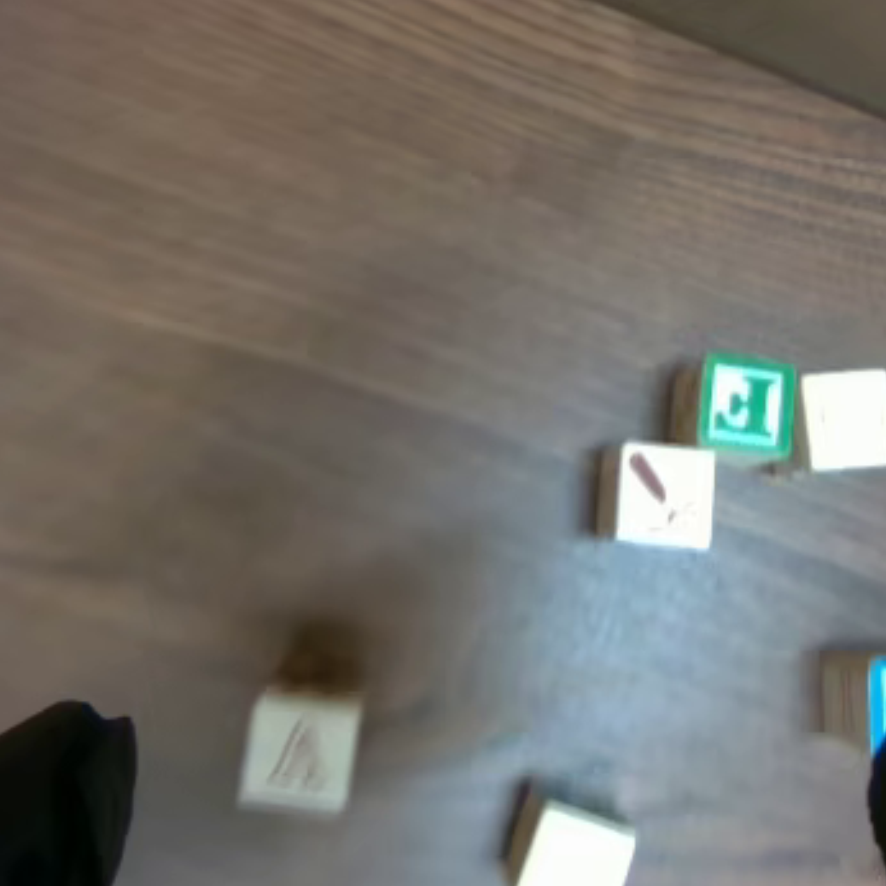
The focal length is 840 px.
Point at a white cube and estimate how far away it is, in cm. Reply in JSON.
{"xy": [656, 495], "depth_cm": 25.6}
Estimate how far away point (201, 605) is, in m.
0.273
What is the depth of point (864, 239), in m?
0.305
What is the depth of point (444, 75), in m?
0.301
